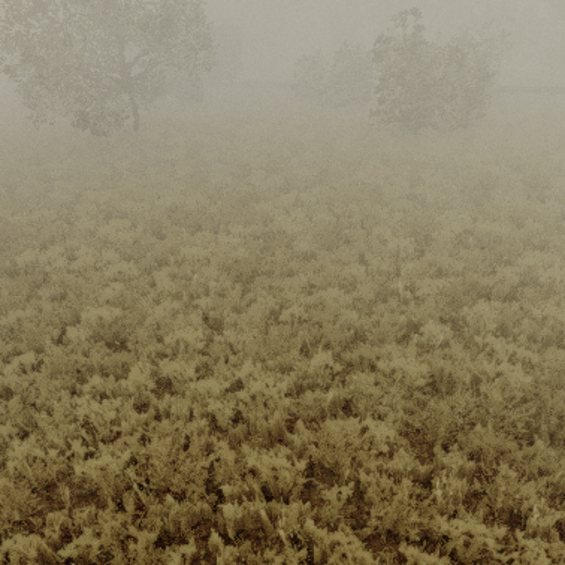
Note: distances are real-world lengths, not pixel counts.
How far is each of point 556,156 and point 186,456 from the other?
1600cm

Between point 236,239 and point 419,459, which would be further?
point 236,239

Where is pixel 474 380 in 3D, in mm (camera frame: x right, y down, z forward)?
(2634, 1384, 6725)

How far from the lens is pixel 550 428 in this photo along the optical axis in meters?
5.88

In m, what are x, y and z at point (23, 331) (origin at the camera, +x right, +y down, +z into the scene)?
(-4.59, 0.87, 8.08)

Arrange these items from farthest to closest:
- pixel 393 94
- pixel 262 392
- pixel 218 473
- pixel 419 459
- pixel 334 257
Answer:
1. pixel 393 94
2. pixel 334 257
3. pixel 262 392
4. pixel 419 459
5. pixel 218 473

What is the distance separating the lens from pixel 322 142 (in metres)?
20.9

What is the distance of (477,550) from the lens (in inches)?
180

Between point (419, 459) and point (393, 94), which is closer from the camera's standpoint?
point (419, 459)

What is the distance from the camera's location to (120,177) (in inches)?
731

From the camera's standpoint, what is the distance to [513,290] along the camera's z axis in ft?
29.0

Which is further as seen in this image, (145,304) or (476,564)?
(145,304)

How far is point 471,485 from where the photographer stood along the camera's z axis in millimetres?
5296

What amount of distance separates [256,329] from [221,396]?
4.75 ft

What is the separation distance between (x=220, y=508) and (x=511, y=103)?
96.7 ft

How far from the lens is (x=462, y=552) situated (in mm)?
4345

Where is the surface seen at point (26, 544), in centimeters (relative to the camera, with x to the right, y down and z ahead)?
(-249, 254, 423)

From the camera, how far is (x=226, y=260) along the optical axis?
10.5m

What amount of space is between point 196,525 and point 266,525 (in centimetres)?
79

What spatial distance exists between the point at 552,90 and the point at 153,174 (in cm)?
2379

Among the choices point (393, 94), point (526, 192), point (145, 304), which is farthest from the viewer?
point (393, 94)

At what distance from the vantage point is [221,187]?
53.4 feet

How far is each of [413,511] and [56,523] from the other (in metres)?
3.67
